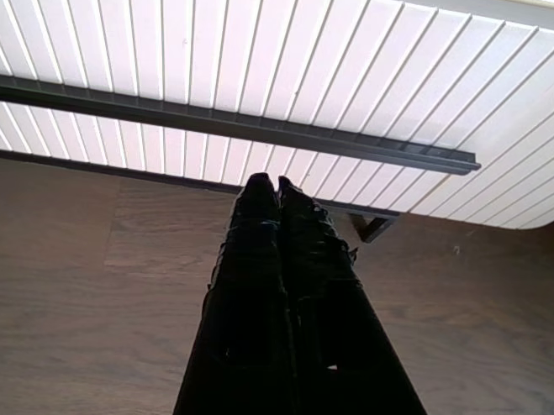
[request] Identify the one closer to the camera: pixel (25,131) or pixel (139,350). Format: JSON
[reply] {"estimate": "pixel (25,131)"}
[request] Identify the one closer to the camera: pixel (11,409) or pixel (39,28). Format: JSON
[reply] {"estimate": "pixel (39,28)"}
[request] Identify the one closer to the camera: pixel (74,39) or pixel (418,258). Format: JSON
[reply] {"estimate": "pixel (74,39)"}
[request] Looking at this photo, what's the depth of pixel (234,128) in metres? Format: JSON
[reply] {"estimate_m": 0.473}
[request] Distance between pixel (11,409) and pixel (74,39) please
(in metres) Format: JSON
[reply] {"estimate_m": 0.458}
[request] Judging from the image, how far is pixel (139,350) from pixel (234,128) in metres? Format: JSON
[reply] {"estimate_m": 0.333}
